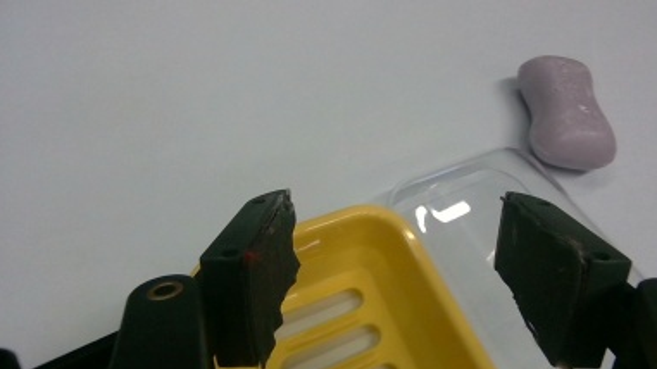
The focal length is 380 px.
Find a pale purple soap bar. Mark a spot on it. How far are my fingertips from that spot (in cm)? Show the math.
Where the fingertips would meet: at (394, 232), depth: about 11.4 cm
Pale purple soap bar: at (571, 133), depth: about 21.3 cm
Ahead = object depth - fingertip depth = 21.3 - 11.4 = 9.9 cm
Right of the fingertips: about 11.0 cm
Down from the fingertips: about -5.0 cm
Distance = sqrt(ahead^2 + right^2 + down^2) = sqrt(9.9^2 + 11.0^2 + (-5.0)^2) = 15.6 cm
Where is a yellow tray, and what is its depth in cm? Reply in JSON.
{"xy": [378, 352], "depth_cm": 15.6}
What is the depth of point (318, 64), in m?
0.267
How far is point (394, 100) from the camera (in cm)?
25.5
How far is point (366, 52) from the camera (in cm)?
28.2
